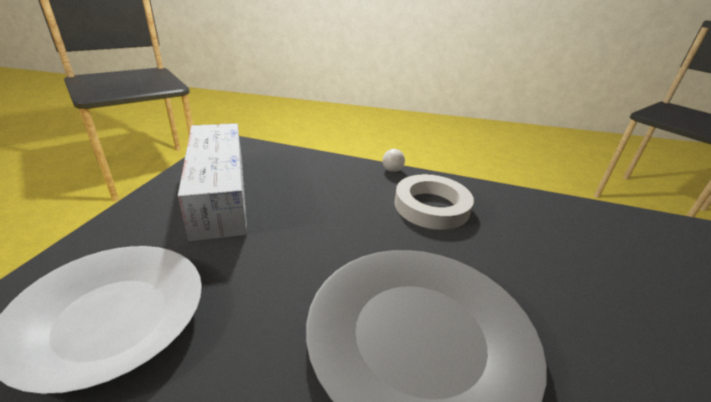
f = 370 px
Between point (125, 90) and the box located at (213, 183), which is nearer the lens? Reply in plain English. -> Of the box located at (213, 183) and point (125, 90), nearest the camera position is the box located at (213, 183).
Distance from the box located at (213, 183) to the plate located at (422, 334)? Reply in plain English. -> The estimated distance from the box located at (213, 183) to the plate located at (422, 334) is 1.0 ft.
Checking: how far is the plate located at (422, 334) from my camera right now? Reply in plain English. -> The camera sees the plate located at (422, 334) at a depth of 1.2 ft.
Which would the camera see as farther away: point (90, 212) or point (450, 166)? Reply in plain English. -> In terms of distance to the camera, between point (90, 212) and point (450, 166) the larger belongs to point (450, 166).
whats closer to the camera point (53, 235) or point (58, 291)
Reply in plain English. -> The nearer to the camera, of point (53, 235) and point (58, 291), is point (58, 291).
